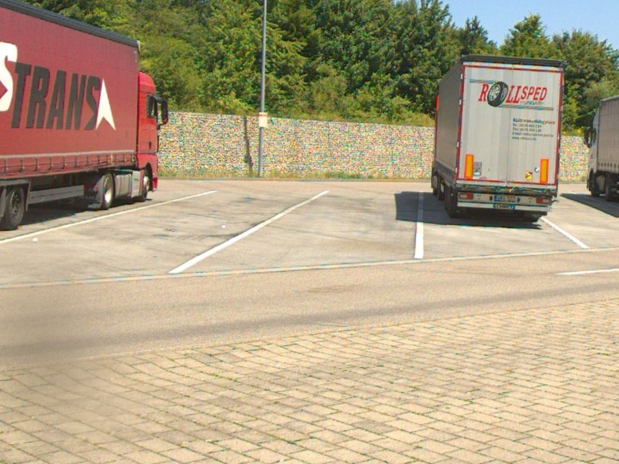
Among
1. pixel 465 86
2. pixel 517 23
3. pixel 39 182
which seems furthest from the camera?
pixel 517 23

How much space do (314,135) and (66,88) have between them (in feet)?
94.4

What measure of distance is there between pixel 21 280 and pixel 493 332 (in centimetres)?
753

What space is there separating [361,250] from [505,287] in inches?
240

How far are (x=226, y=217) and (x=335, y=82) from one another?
28.7 m

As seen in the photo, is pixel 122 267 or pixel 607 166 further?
pixel 607 166

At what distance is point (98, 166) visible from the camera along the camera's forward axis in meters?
25.6

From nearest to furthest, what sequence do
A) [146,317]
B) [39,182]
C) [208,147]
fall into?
[146,317]
[39,182]
[208,147]

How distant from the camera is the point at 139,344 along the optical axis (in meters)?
9.26

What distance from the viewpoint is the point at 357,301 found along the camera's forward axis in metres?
12.3

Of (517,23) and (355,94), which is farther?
(517,23)

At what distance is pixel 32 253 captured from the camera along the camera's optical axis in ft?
58.0

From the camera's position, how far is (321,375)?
731 cm

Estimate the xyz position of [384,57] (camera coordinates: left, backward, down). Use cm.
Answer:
(-394, -5708, -881)

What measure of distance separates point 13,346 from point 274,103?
44282 millimetres

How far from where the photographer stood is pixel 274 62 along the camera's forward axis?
174 ft

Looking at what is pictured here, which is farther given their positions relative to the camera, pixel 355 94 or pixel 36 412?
pixel 355 94

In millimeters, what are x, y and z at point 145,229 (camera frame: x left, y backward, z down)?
(3272, -22477, -69)

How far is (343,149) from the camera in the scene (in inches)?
2059

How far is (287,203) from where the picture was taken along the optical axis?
32.3 m

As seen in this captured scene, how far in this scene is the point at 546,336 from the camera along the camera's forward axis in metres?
9.08

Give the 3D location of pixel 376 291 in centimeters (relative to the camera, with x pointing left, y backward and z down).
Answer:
(-82, -1350, 70)

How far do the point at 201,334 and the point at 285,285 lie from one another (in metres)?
4.54
